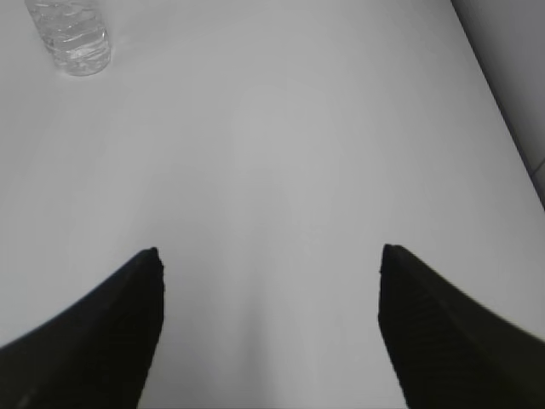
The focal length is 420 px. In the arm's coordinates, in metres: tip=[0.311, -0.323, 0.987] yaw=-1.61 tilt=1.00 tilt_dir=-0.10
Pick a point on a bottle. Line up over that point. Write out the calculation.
Bottle: pixel (71, 27)
Where the gripper would land: (234, 392)
Offset right in the image: about -0.190 m
Offset up in the image: about 0.352 m
Image right, in the arm's axes = (cos(yaw), sin(yaw)) = (cos(-1.61), sin(-1.61)) = (-0.039, -0.999)
Image up, in the arm's axes = (-sin(yaw), cos(yaw)) = (0.999, -0.039)
Move = offset right * image right + offset up * image up = -0.190 * (-0.039, -0.999) + 0.352 * (0.999, -0.039) = (0.359, 0.176) m
Target = tip + move = (0.311, -0.323) + (0.359, 0.176) = (0.670, -0.147) m
Length of the move = sqrt(0.359^2 + 0.176^2) = 0.400 m
Lined up before moving (within 0.02 m)? 0.400 >= 0.02, so no
